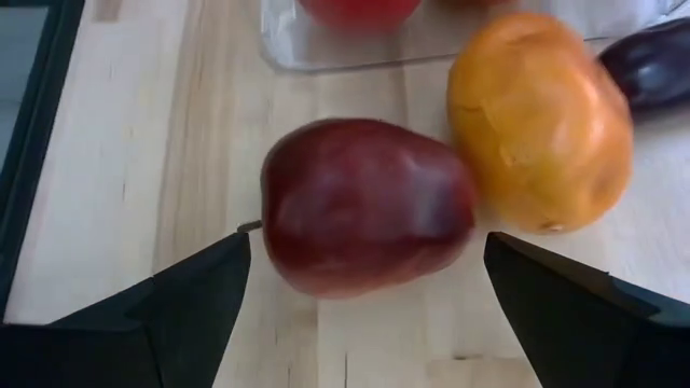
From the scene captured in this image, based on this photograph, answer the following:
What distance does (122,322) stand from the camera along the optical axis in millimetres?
56

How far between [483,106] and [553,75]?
0.075 feet

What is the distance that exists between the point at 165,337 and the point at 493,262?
0.298ft

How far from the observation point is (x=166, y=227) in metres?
0.165

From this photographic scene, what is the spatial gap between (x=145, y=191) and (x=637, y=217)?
23.2 centimetres

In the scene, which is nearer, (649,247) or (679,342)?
(679,342)

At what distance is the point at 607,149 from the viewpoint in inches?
4.37

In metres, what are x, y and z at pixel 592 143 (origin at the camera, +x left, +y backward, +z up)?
(-0.078, -0.109, 0.015)

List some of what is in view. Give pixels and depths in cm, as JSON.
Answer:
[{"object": "dark red apple", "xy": [367, 205], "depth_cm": 10.3}, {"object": "orange fruit", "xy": [540, 119], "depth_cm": 11.1}]

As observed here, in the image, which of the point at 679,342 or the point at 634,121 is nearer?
the point at 679,342

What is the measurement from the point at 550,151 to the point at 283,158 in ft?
0.277

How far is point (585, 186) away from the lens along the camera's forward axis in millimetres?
113

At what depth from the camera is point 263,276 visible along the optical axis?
15.6 cm

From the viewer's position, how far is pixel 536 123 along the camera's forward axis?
11.2cm

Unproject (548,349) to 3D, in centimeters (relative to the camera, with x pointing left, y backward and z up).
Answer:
(-4.9, -8.3, -3.8)

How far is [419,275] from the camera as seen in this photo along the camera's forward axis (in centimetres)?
11.7

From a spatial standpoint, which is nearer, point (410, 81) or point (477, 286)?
point (477, 286)

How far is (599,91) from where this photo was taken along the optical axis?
113 mm
